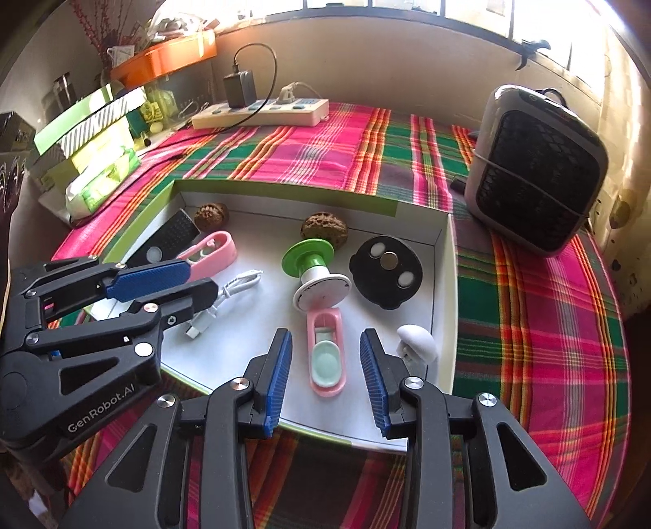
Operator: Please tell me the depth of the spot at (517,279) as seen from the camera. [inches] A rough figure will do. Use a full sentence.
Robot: Along the camera's viewing axis, the spot at (517,279) is 6 in out.
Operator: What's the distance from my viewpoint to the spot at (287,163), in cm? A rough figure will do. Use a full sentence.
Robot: The camera is separated from the spot at (287,163) by 26 cm.
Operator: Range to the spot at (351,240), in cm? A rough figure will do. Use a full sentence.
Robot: The depth of the spot at (351,240) is 18 cm.
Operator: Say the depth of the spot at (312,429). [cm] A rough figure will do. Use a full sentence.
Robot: The depth of the spot at (312,429) is 11 cm.
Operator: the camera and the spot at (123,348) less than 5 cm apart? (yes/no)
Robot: no
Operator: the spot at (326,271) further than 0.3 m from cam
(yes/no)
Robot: no
